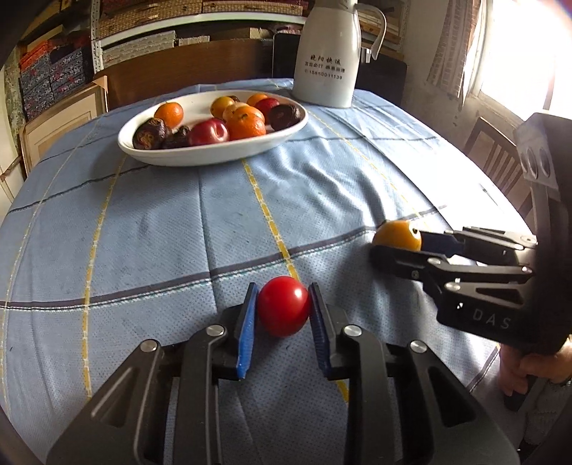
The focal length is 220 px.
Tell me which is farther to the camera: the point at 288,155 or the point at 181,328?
the point at 288,155

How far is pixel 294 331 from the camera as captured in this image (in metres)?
0.106

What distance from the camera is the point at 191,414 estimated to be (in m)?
0.039

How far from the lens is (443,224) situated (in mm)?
197

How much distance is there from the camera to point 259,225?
170mm

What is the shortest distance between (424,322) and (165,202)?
232 millimetres

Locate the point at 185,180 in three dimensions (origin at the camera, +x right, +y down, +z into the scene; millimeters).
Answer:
(-97, -55, 198)

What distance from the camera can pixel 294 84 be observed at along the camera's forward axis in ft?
1.353

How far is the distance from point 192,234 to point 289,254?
0.244ft

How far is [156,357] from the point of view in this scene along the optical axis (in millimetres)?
59

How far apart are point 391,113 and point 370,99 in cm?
9.4

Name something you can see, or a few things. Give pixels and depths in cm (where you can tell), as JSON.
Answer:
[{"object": "red round fruit", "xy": [282, 305], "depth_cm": 10.2}, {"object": "white oval bowl", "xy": [215, 151], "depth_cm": 17.7}, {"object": "tall white jug", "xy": [327, 53], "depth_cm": 31.6}, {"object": "orange fruit", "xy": [396, 235], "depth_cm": 13.5}, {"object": "wooden chair", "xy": [497, 157]}]

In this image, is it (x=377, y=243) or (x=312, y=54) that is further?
(x=312, y=54)

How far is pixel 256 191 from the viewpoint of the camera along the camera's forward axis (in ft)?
0.636

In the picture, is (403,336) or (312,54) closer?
(403,336)

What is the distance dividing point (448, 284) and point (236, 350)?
94mm

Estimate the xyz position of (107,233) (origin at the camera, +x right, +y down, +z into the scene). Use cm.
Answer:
(-15.6, -0.2, 15.0)

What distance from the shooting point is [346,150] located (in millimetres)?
269
